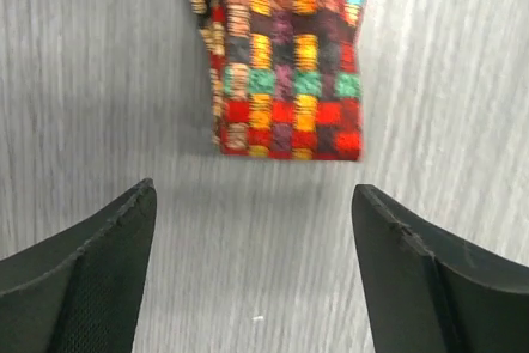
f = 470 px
How much more forward travel do the fingers need to be level with the fabric at x=277, y=6 (cm)? 2.7
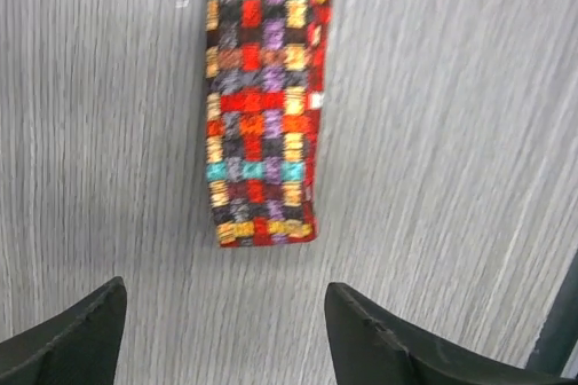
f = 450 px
How much more forward travel do the fingers need to be level with the fabric at x=268, y=9 (cm)? 6.0
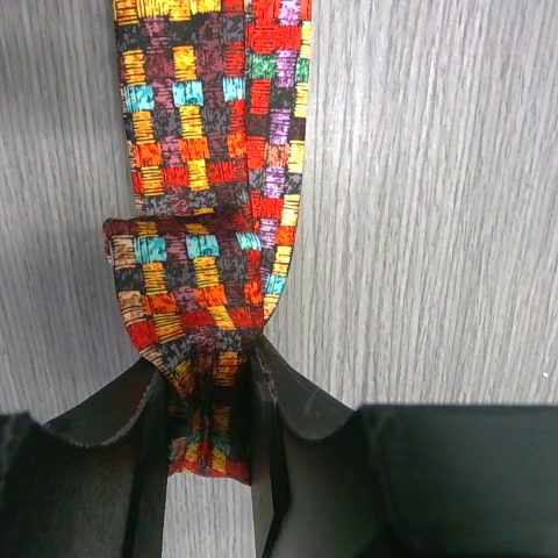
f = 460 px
How much more forward travel do the fingers need to be level with the necktie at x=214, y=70 (cm)? 3.8
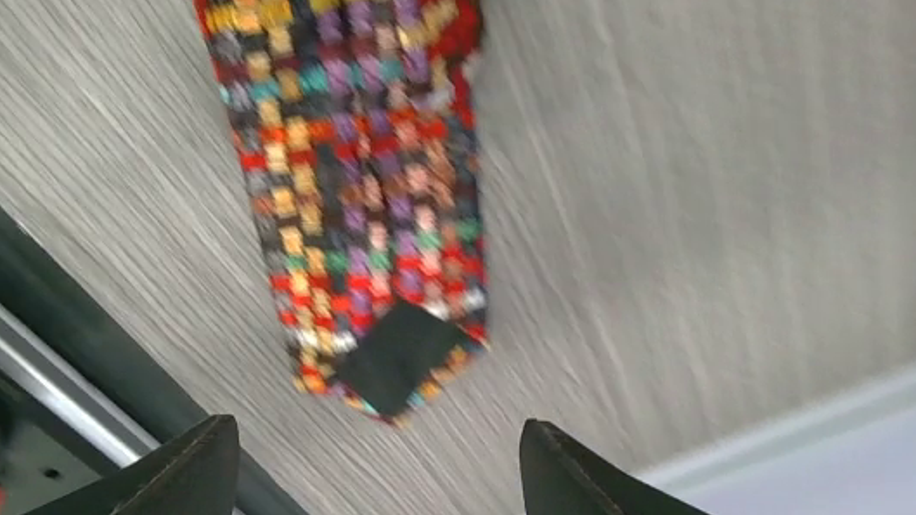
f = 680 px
How much more forward travel do the fingers need to be level with the fabric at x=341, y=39 (cm)? 9.9
